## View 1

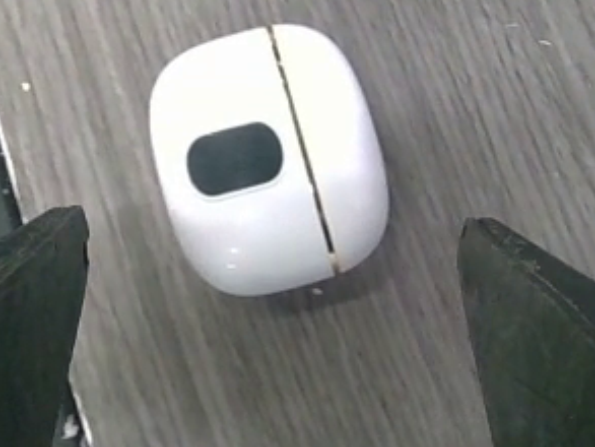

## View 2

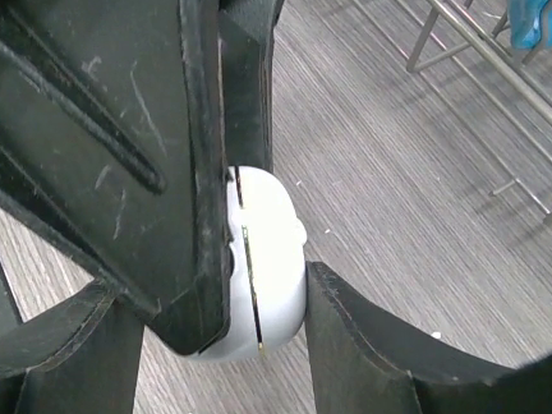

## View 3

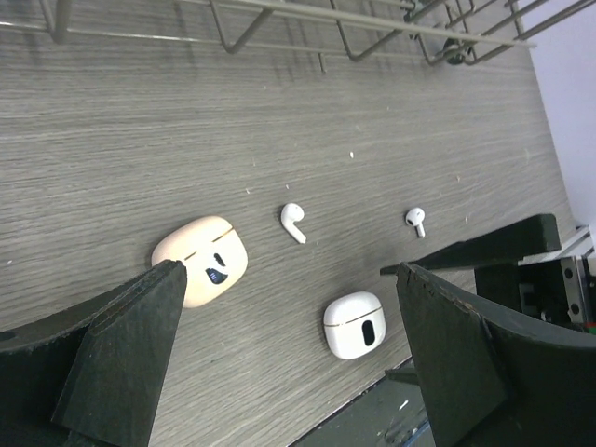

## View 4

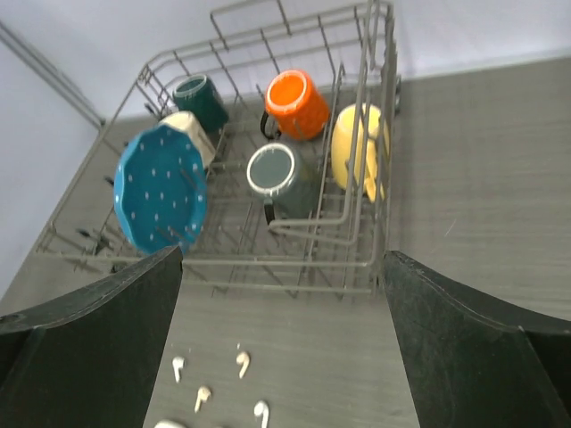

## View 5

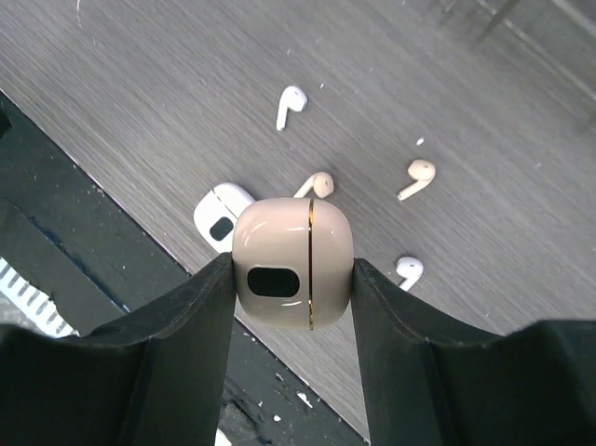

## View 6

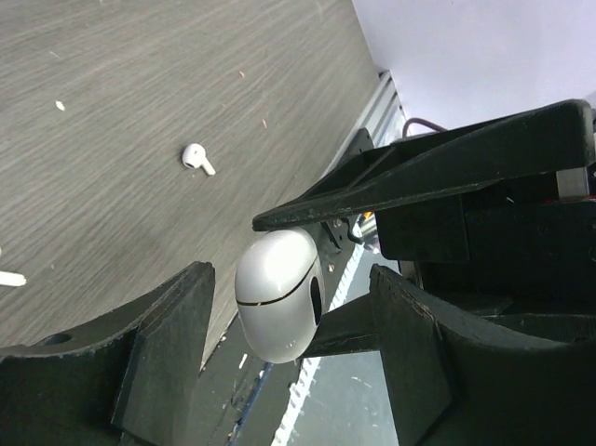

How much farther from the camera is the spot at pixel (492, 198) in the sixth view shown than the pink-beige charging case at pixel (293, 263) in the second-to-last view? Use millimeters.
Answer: 35
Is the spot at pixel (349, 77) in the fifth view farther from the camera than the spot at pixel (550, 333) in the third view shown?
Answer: Yes
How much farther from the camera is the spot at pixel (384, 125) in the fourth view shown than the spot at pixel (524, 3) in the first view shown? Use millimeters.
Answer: 261
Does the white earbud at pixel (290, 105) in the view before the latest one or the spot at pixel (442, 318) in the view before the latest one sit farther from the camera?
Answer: white earbud at pixel (290, 105) in the view before the latest one
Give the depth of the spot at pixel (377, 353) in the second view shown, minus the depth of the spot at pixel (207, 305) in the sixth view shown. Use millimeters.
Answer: -55
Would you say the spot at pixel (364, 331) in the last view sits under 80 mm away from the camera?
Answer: No
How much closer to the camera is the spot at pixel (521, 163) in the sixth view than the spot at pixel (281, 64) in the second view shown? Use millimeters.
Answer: 213
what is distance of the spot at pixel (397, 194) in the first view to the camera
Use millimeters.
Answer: 175
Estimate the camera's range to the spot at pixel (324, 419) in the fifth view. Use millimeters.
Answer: 281
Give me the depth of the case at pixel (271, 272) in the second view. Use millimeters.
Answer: 129
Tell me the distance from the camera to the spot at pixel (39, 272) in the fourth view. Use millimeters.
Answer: 724
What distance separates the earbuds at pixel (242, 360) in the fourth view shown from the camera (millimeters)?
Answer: 471
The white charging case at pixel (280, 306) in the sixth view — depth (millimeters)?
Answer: 118
